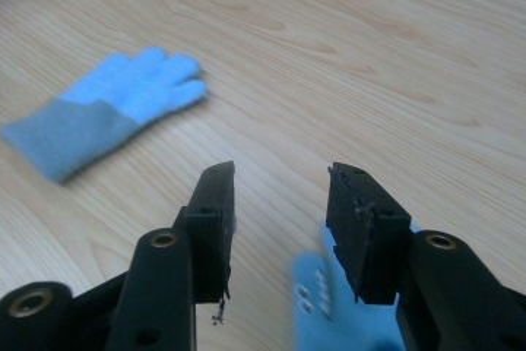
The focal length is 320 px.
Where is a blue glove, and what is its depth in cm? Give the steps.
Location: (136, 89)
Edge pixels: (23, 156), (189, 57)
Apparent size = √((189 - 23)² + (156 - 57)²) = 193 px
True size ≈ 12.8 cm
Depth = focal length × true size / apparent size = 320 × 12.8 / 193 = 21.2 cm
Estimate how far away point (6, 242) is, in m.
0.178
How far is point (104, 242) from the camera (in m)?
0.177
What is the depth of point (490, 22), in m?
0.275
